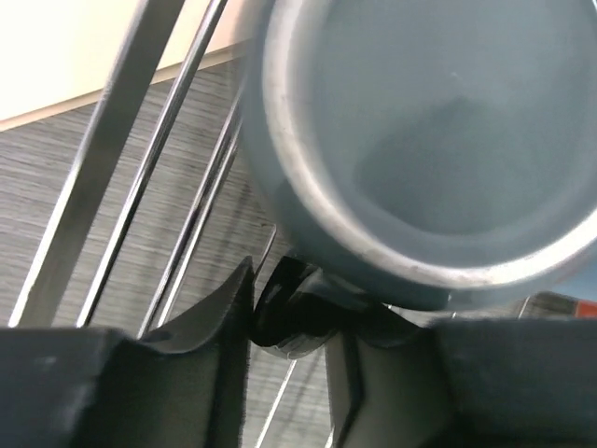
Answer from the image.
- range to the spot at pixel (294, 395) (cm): 19
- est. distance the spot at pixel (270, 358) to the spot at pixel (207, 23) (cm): 16
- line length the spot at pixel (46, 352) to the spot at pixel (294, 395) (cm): 17
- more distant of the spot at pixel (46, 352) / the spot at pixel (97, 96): spot at pixel (97, 96)
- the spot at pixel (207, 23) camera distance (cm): 15
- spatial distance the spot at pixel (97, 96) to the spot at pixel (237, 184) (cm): 7
